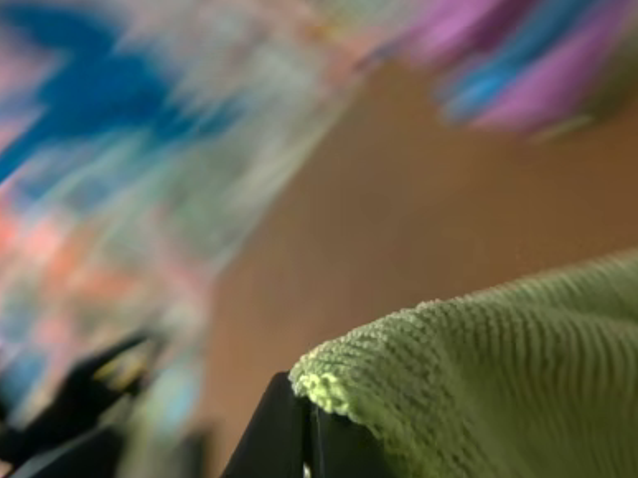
<question>How far away from the viewer does the surface at x=249, y=253 sit?</question>
<answer>90.5 centimeters from the camera.</answer>
<question>distance camera the surface at x=23, y=111</question>
<answer>I'd estimate 99.6 centimeters.</answer>
<question>How far is the surface at x=454, y=261 from me, looking through this camera?</question>
<answer>About 42.8 centimeters from the camera.</answer>
<question>Checking: how far is the surface at x=442, y=101 from my camera right now?</question>
<answer>Close to 57.1 centimeters.</answer>
<question>What's farther from the viewpoint: the surface at x=412, y=264 or the surface at x=460, y=33?</question>
<answer>The surface at x=412, y=264 is more distant.</answer>
<question>What distance is the surface at x=602, y=216 from the camera at?</question>
<answer>The camera is 32.8 centimeters from the surface at x=602, y=216.</answer>
<question>Based on this photo, what's the distance between the surface at x=460, y=33 and the surface at x=249, y=253?</question>
<answer>Around 61.0 centimeters.</answer>
<question>Length of the straight line joining the surface at x=412, y=264 and the surface at x=454, y=261?</question>
<answer>I get 5.4 centimeters.</answer>
